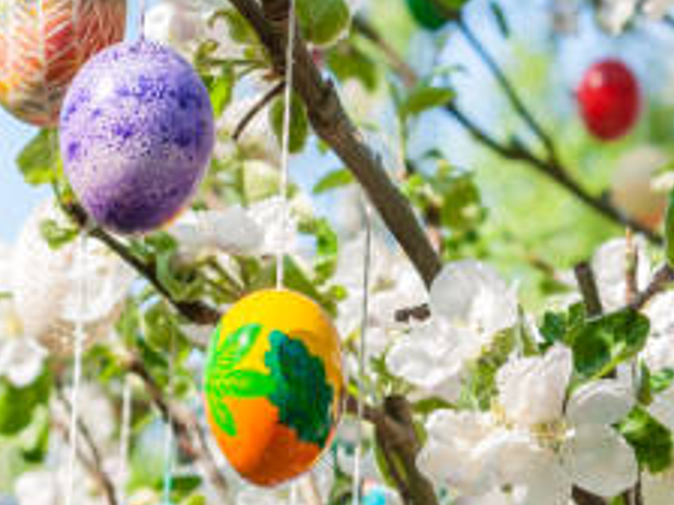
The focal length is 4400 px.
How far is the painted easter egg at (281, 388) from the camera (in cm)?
132.0
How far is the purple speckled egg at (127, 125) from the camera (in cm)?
130.3
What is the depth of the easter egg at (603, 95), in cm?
220.3
